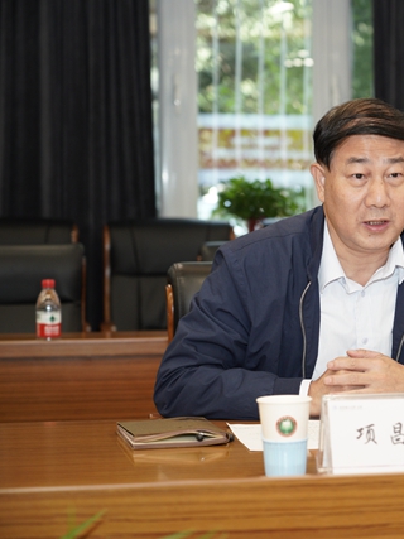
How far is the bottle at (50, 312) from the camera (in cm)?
389.7
